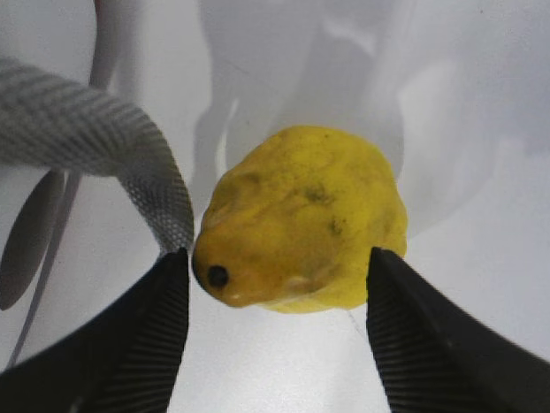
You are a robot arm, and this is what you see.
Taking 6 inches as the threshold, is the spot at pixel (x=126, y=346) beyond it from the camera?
Nope.
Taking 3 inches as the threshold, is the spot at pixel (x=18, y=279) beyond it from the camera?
Yep.
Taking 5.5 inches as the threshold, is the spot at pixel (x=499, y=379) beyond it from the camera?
Nope.
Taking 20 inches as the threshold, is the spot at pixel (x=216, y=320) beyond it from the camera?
Nope.
